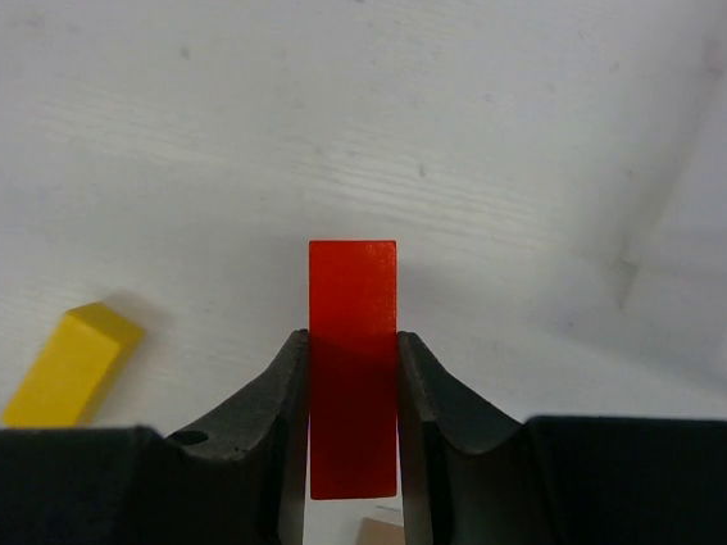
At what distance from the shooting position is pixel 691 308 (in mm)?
182

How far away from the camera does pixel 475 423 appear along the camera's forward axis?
0.261 feet

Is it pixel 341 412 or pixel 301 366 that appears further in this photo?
pixel 341 412

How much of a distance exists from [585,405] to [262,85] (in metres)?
0.19

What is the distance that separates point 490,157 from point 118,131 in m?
0.15

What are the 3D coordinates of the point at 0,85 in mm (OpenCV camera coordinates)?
(-142, -73, 195)

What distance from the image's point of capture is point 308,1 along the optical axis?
0.20 meters

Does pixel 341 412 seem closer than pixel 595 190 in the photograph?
Yes

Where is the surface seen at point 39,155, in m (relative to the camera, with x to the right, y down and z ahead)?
(-0.129, -0.046, 0.198)

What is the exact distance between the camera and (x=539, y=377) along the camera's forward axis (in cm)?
21.9

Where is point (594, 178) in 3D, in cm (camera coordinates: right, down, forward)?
(9.7, -3.9, 21.2)

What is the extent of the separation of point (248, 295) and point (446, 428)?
0.478 ft

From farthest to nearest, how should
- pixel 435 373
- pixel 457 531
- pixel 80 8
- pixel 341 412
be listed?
pixel 80 8, pixel 341 412, pixel 435 373, pixel 457 531

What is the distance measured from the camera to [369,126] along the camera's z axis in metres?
0.20

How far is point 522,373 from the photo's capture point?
0.22m

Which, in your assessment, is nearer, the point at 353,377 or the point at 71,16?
the point at 353,377

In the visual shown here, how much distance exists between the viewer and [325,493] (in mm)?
136

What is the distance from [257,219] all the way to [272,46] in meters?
0.07

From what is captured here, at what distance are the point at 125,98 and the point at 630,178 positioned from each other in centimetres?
21.0

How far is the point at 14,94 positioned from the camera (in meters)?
0.20

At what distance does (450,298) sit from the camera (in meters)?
0.21

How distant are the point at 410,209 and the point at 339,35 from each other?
7.5 cm

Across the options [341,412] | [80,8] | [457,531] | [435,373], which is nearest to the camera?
[457,531]
